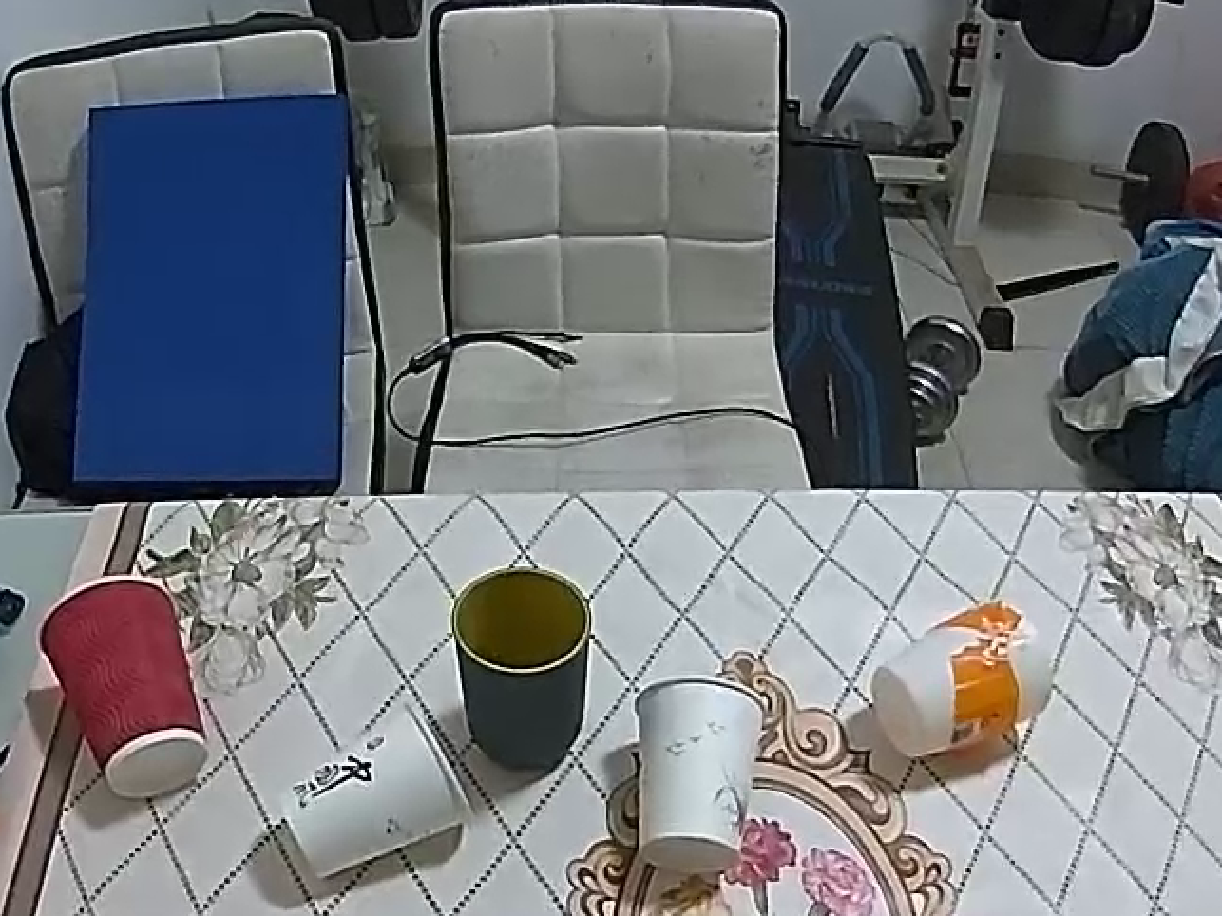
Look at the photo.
To reach the orange-white cup @ [958, 677], does the red cup @ [120, 683] need to go left or right, judging by the image?
Right
State which way the white printed cup @ [371, 795] must move sideways for it to be horizontally centred in the photo.
Right
As the image shows it, is the red cup @ [120, 683] left or right of the dark green cup @ [521, 662]?
Left
Based on the image, is the white printed cup @ [371, 795] more than 3 cm across? True or false?
True
So the gripper opens to 3.3 cm. Is the red cup @ [120, 683] too wide for it? True or false?
True
width of the dark green cup @ [521, 662] less than 3 cm? True or false?
False
